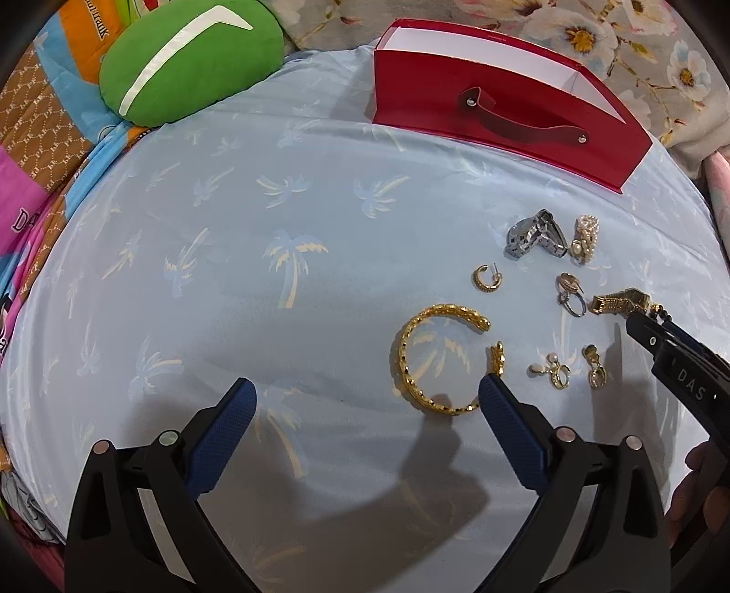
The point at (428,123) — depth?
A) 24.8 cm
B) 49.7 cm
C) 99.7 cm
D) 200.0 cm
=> A
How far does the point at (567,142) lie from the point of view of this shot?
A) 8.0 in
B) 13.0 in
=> A
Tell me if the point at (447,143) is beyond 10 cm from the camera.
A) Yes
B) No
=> A
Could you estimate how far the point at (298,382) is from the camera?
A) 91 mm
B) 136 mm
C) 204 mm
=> B
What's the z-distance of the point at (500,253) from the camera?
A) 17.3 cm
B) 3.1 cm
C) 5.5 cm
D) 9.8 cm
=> A
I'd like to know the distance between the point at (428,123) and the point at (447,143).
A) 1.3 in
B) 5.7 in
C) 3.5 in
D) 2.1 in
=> D
